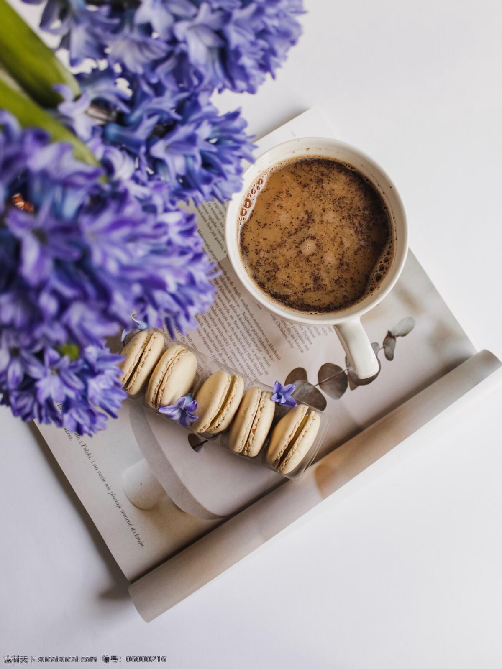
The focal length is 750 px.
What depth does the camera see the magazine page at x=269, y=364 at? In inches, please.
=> 17in.
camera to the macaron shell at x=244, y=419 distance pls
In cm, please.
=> 39cm.
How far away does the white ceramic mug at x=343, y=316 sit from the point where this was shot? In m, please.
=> 0.37m.
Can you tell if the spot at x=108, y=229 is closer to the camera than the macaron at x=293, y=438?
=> Yes.
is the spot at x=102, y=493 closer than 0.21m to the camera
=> No.
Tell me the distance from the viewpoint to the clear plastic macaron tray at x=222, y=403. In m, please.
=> 0.40m.
